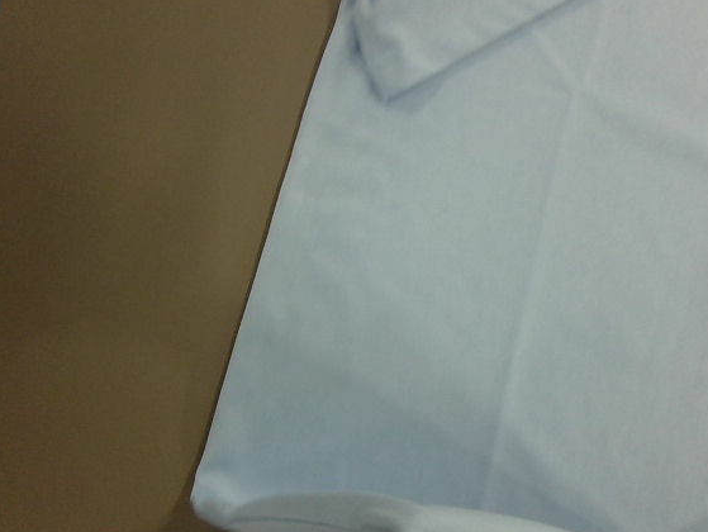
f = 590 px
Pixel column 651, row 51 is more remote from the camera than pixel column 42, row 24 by 3.1 inches.
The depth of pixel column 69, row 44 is 10.4 inches.
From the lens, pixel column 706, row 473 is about 13.1 inches away.
